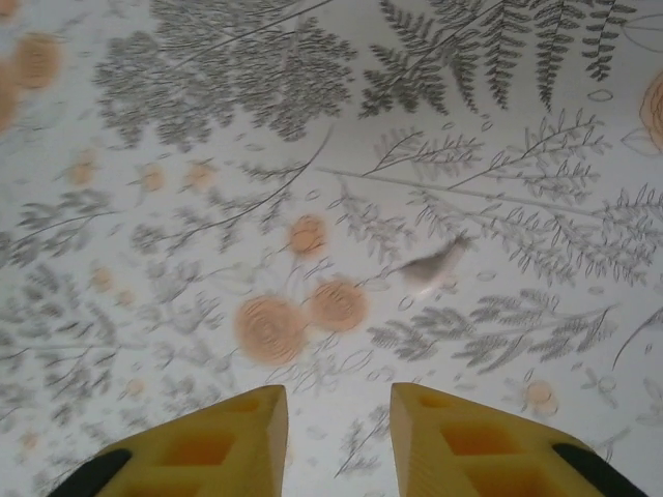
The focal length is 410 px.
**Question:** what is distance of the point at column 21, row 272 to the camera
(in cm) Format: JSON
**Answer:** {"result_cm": 25.0}

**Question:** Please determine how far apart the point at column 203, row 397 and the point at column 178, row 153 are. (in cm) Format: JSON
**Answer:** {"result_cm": 13.7}

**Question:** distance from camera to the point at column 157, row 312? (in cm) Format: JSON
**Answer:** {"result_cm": 23.1}

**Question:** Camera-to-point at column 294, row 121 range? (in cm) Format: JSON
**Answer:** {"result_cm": 20.0}

